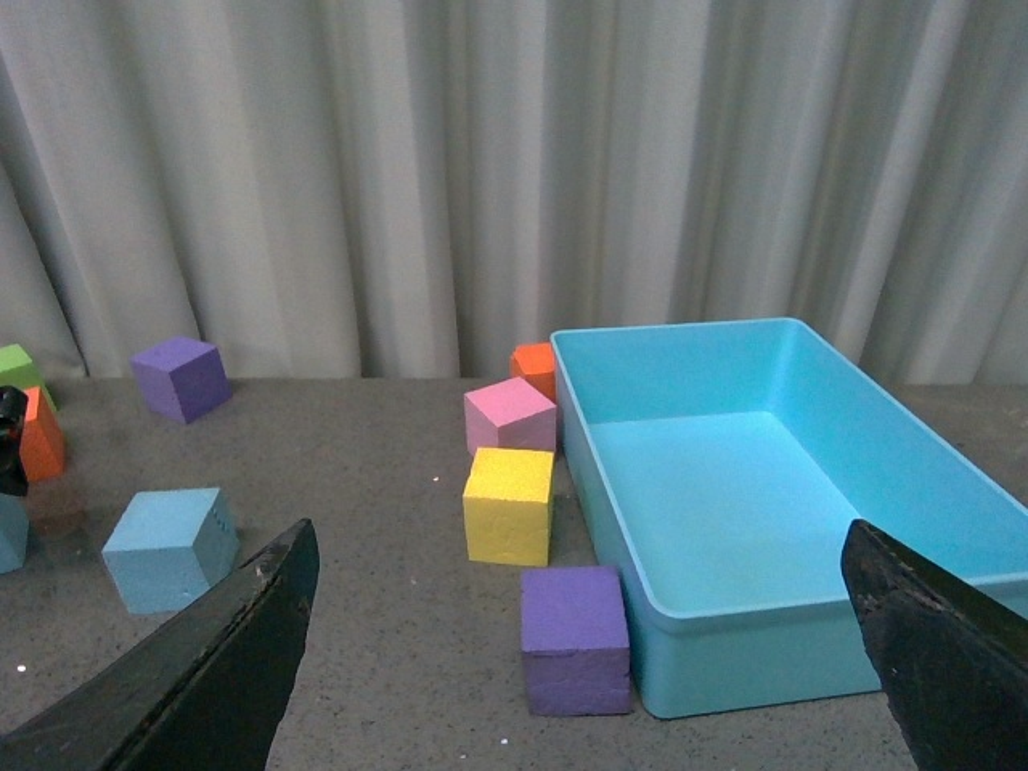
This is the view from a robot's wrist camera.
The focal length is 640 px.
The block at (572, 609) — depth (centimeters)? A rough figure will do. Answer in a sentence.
The block at (572, 609) sits 36 centimeters from the camera.
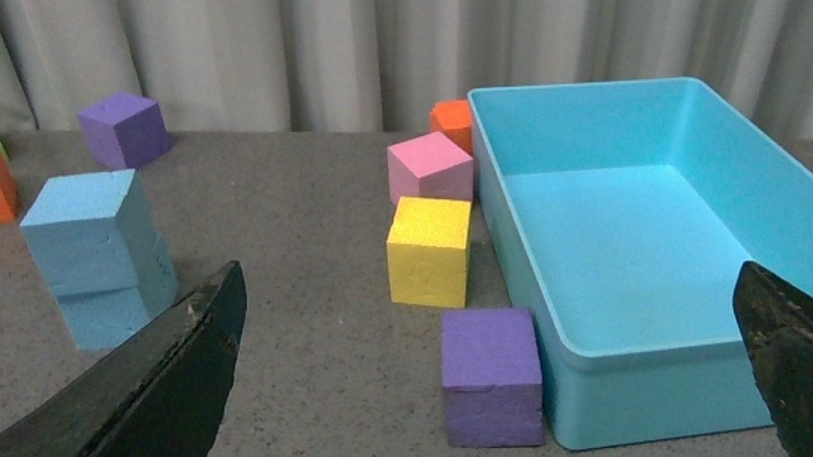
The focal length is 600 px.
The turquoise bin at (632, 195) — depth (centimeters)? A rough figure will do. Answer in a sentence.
The turquoise bin at (632, 195) sits 59 centimeters from the camera.
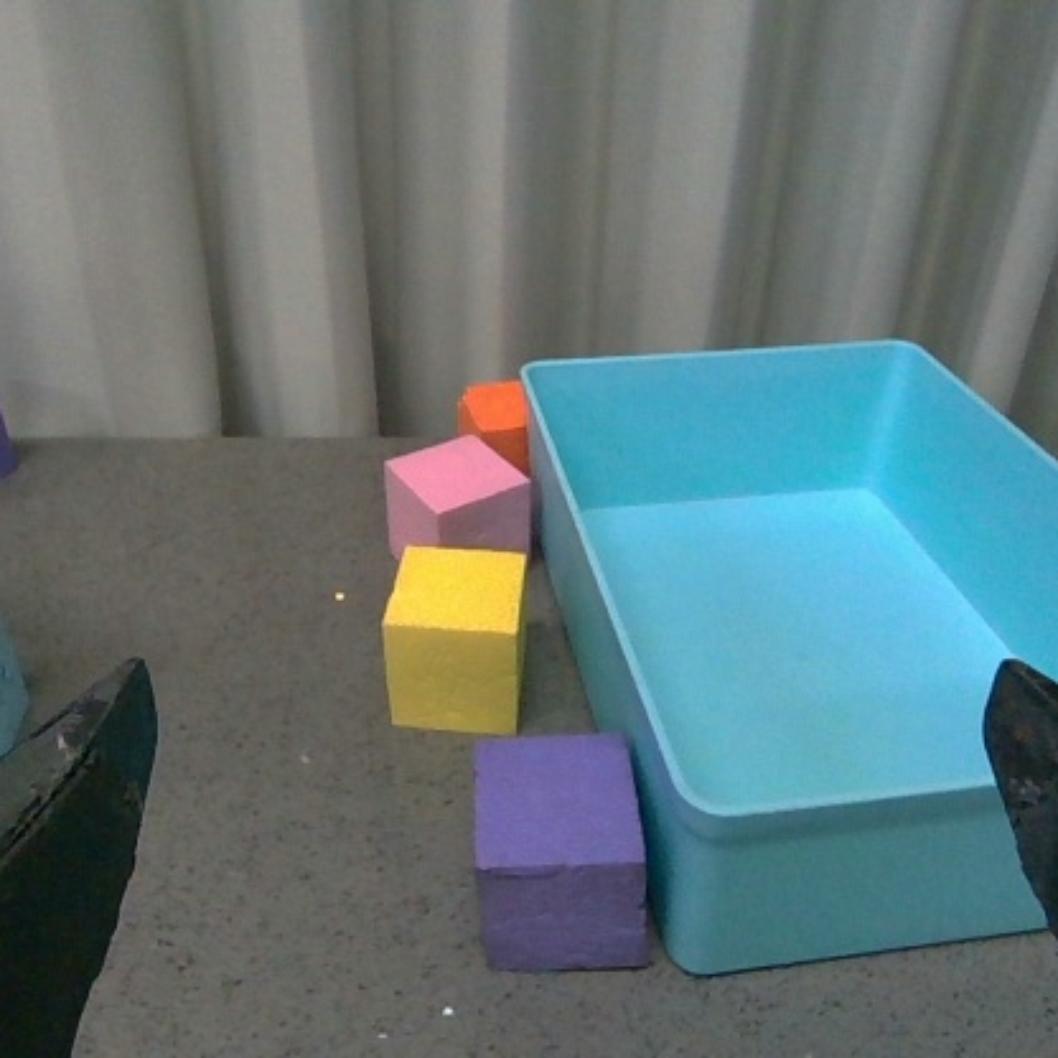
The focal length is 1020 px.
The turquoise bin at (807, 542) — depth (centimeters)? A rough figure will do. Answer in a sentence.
The turquoise bin at (807, 542) sits 59 centimeters from the camera.
